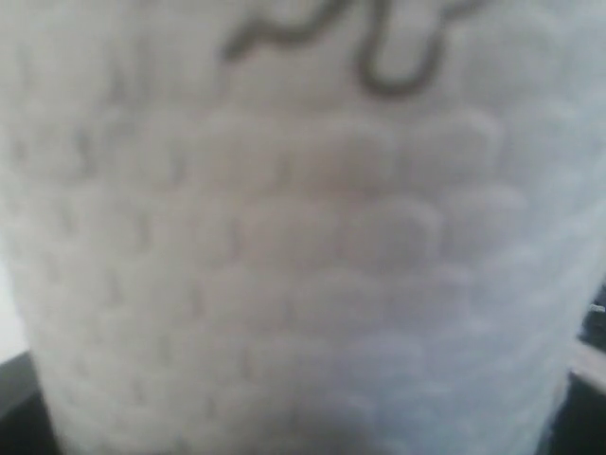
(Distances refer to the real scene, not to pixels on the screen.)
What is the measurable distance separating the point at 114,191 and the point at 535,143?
4.3cm

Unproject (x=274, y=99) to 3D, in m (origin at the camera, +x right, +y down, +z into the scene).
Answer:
(-0.003, -0.010, 0.044)

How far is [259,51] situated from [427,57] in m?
0.02

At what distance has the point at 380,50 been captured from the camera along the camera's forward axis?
0.04m

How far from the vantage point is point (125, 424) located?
0.184 feet

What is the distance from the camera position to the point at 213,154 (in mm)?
46

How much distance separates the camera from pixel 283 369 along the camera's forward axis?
54 millimetres

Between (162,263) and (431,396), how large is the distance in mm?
36

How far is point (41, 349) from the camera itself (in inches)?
2.47

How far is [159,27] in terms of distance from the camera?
42 millimetres

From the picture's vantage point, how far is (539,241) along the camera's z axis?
2.08 inches

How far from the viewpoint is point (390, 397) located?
0.06 metres

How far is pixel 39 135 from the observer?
0.05 m

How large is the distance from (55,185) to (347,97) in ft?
0.10

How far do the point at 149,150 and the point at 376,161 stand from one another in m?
0.02

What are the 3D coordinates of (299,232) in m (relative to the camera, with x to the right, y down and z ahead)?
(0.000, 0.003, 0.048)

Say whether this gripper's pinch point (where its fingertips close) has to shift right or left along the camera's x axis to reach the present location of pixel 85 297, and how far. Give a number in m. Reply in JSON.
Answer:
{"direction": "left", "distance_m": 0.026}

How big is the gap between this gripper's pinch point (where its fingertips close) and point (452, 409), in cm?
6.3

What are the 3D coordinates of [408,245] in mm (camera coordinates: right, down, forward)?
(11, 4, 49)

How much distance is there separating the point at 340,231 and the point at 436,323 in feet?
0.05

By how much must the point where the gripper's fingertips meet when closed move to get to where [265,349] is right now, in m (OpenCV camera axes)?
(-0.006, -0.016, -0.067)
